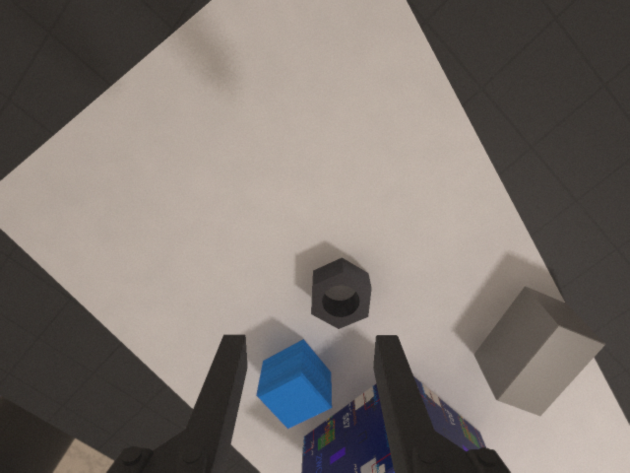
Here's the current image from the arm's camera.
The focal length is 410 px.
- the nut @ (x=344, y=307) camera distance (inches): 11
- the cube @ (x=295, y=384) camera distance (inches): 11
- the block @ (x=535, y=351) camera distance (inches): 10
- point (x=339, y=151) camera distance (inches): 10
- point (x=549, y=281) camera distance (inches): 11
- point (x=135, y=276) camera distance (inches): 11
